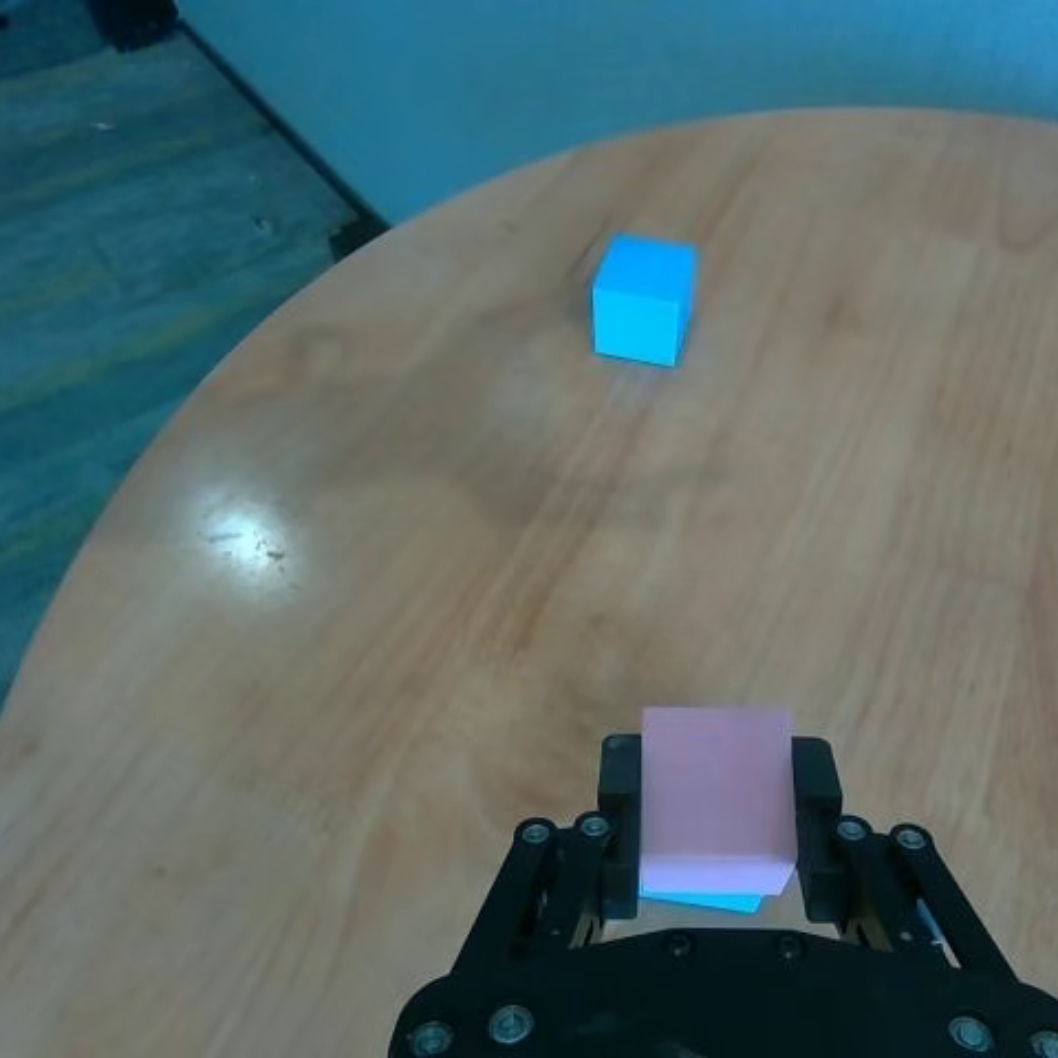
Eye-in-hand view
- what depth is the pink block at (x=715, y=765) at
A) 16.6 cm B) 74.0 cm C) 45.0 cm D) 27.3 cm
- A
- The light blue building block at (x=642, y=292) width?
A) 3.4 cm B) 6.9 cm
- A
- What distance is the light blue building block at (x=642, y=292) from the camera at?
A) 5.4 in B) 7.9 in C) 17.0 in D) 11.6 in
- D
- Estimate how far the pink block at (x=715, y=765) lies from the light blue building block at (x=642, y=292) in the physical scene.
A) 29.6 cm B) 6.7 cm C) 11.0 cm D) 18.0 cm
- D
